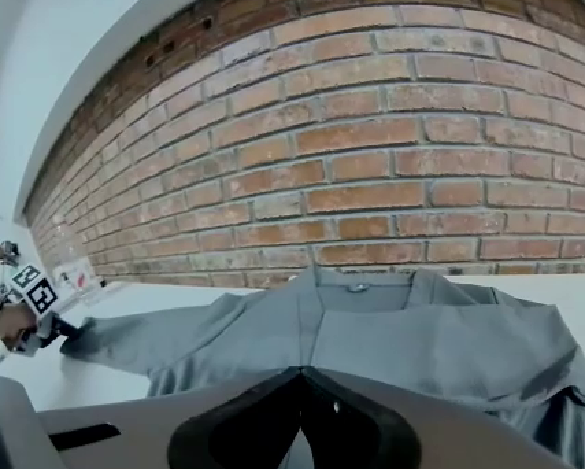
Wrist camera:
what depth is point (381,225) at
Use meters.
0.396 meters
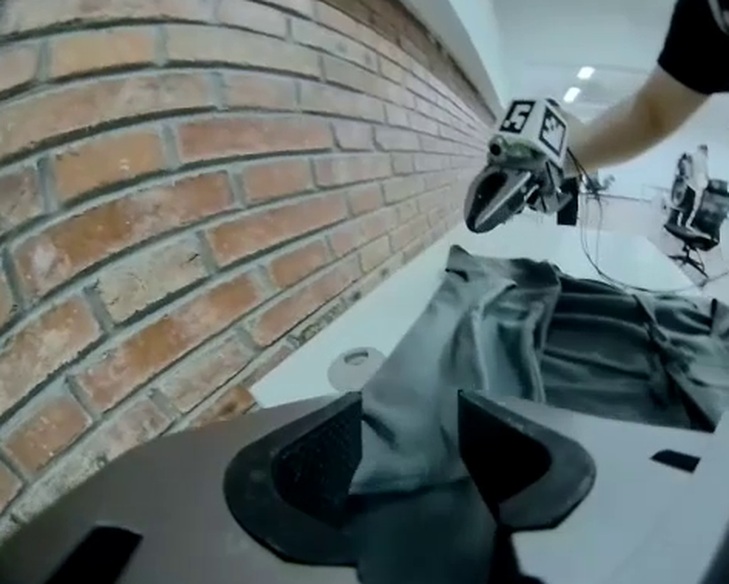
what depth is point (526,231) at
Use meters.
0.550 meters
